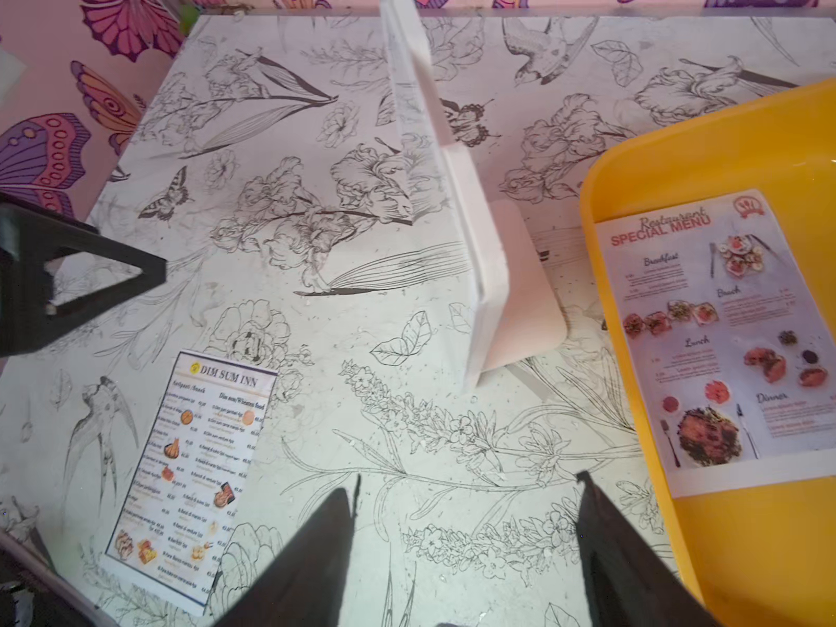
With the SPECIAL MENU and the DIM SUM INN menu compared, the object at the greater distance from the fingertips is the DIM SUM INN menu.
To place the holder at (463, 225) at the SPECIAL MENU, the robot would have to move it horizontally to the right in the image.
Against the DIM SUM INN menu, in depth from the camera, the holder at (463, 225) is closer.
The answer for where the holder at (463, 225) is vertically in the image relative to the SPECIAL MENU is up.
